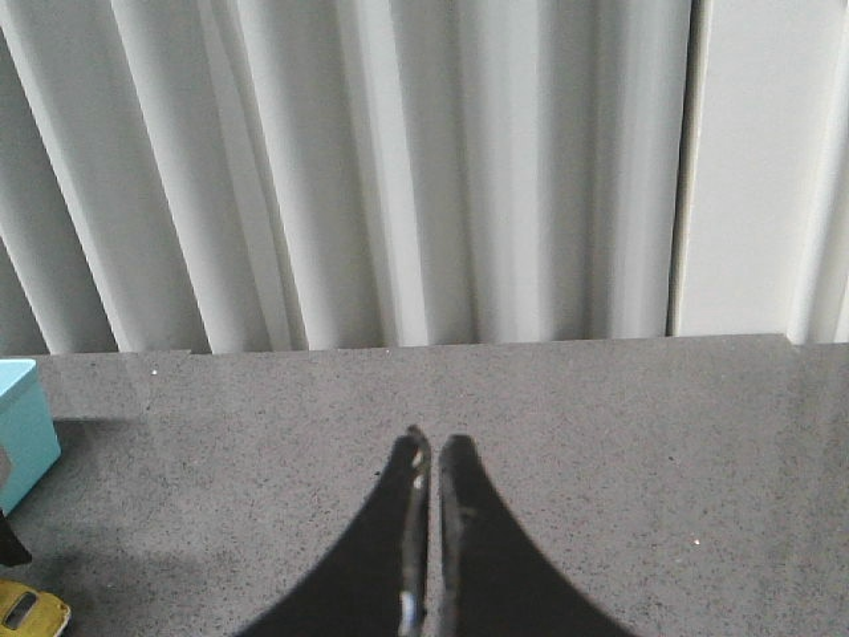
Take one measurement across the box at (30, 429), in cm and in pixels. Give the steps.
True size ≈ 11.7 cm
Opposite edges: (30, 360), (30, 489)
Size in the image = 489 - 360 = 129 px
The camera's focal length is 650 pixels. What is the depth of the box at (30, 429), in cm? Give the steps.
Distance = focal length · true size / size in the image = 650 · 11.7 / 129 = 59.0 cm
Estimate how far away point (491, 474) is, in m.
0.556
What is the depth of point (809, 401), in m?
0.597
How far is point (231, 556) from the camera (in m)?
0.506
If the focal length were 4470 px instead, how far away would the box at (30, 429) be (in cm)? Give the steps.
Distance = focal length · true size / size in the image = 4470 · 11.7 / 129 = 405.4 cm
